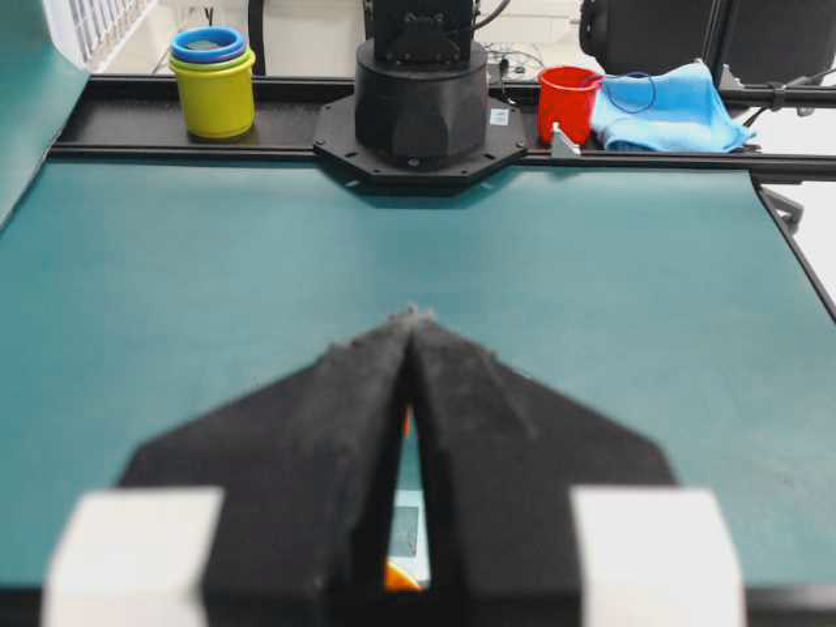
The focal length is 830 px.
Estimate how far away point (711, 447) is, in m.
0.435
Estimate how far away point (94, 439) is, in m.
0.434
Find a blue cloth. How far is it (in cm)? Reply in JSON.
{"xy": [666, 110], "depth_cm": 77.0}
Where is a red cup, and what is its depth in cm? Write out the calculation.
Position in the image: (568, 102)
Edges: (539, 102), (593, 106)
Size in pixels = sqrt((593 - 539)**2 + (106 - 102)**2) = 54 px
Physical size ~ 4.6 cm
Depth = focal length * physical size / size in pixels = 830 * 4.6 / 54 = 70.7 cm
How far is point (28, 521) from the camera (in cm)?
39.1
